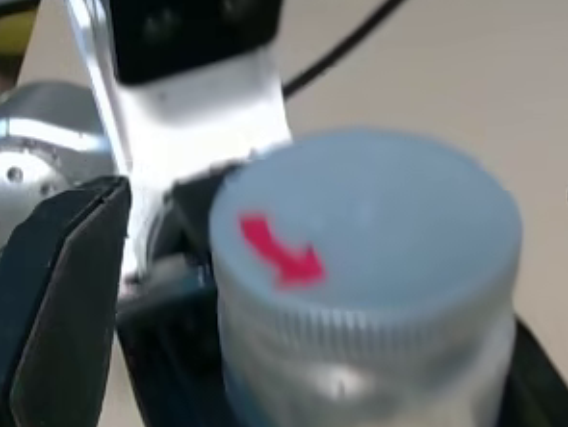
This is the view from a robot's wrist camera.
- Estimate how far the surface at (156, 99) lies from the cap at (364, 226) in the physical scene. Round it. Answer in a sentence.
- A straight line from the cap at (364, 226) to the surface at (156, 99) would be 4 inches long.
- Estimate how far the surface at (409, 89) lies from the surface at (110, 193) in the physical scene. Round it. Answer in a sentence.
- A straight line from the surface at (110, 193) to the surface at (409, 89) would be 18 inches long.
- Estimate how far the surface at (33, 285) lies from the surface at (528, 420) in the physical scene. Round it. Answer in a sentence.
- A straight line from the surface at (528, 420) to the surface at (33, 285) would be 4 inches long.
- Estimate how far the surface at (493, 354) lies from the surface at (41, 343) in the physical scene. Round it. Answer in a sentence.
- A straight line from the surface at (41, 343) to the surface at (493, 354) would be 3 inches long.
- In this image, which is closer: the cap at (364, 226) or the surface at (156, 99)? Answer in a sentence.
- Weighing the cap at (364, 226) against the surface at (156, 99) for camera distance, the nearer is the cap at (364, 226).
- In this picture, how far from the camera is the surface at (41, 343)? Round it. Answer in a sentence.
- Seen from the camera, the surface at (41, 343) lies at a depth of 3 inches.
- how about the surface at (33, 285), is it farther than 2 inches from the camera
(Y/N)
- Y
